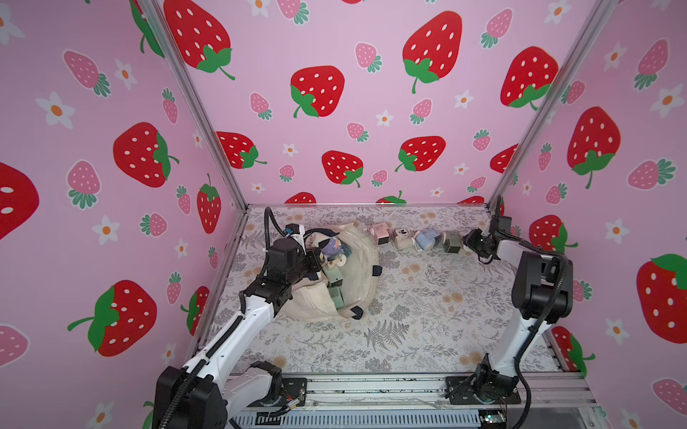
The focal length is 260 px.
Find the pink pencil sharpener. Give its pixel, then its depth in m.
(381, 229), 1.076 m
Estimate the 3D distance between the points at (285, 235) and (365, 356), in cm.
45.9
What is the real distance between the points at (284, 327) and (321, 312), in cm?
18.5
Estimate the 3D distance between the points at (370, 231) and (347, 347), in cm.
46.2
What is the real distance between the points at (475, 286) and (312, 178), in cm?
79.8
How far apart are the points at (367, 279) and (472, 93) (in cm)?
73.6
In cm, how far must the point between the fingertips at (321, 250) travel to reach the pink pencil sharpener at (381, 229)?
34.0
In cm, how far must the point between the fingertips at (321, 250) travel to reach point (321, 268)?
10.7
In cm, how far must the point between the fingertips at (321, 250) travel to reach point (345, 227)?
11.7
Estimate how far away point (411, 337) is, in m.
0.857
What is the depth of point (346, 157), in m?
1.085
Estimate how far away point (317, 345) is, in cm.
84.4
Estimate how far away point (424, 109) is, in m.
0.930
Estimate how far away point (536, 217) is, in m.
0.958
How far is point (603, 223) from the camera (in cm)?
70.3
